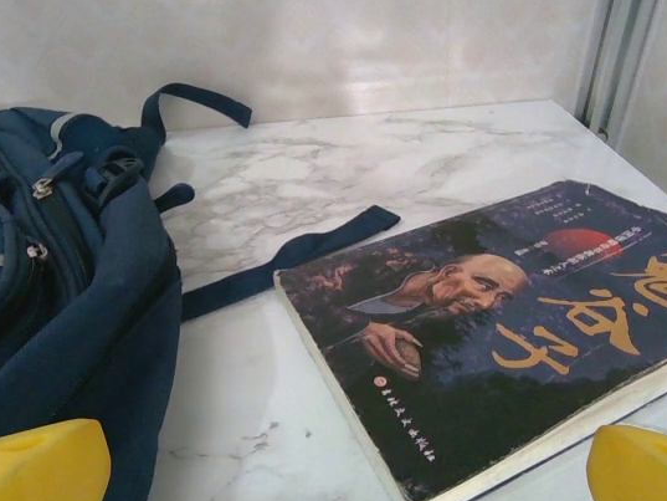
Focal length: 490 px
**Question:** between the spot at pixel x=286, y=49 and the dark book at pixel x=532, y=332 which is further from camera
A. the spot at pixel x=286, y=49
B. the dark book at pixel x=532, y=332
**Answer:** A.

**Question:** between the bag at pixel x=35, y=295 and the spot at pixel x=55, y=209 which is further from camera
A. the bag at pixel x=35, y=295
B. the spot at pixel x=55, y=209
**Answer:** B.

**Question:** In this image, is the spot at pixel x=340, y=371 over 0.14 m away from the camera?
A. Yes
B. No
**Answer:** A.

